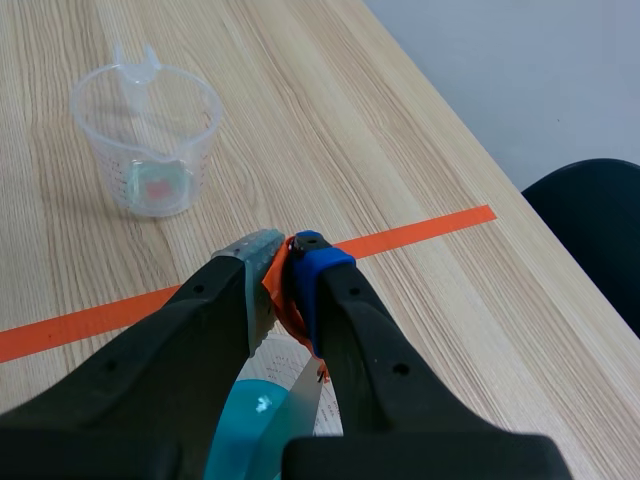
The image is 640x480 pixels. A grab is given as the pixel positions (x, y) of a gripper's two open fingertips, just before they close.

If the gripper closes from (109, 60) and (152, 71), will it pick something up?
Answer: No

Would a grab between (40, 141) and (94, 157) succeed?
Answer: No

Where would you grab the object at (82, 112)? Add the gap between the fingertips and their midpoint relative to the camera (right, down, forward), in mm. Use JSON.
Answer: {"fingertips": [[65, 111], [115, 124]], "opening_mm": 34, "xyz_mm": [-169, -86, 278]}

